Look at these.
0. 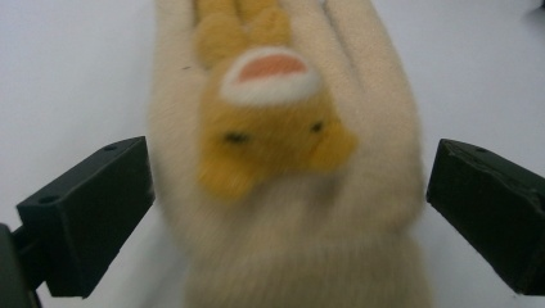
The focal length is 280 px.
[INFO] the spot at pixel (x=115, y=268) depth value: 114 mm.
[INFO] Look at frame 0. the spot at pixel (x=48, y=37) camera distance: 146 mm.
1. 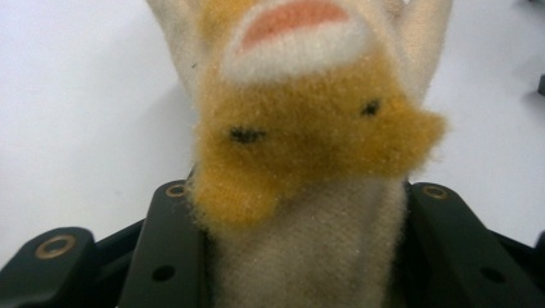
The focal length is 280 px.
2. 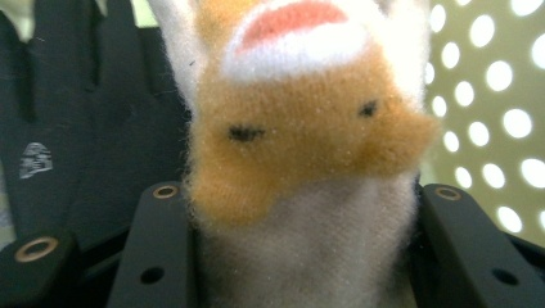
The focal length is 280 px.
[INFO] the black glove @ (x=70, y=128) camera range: 109 mm.
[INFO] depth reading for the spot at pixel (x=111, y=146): 107 mm.
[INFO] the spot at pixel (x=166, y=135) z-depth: 101 mm.
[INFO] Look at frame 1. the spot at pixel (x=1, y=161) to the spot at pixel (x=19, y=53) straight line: 70 mm.
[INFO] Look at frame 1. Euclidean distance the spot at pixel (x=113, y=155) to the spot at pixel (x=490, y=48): 261 mm.
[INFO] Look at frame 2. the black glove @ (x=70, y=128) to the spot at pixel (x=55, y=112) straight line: 10 mm.
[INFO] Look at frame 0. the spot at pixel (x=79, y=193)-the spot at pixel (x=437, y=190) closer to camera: The spot at pixel (x=79, y=193).
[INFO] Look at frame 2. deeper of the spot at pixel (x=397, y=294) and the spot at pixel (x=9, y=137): The spot at pixel (x=9, y=137).
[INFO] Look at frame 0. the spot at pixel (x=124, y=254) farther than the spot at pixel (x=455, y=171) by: 43 mm.
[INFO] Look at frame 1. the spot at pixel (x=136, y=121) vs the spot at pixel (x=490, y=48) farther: The spot at pixel (x=490, y=48).
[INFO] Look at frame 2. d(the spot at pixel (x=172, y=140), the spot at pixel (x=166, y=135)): 6 mm.
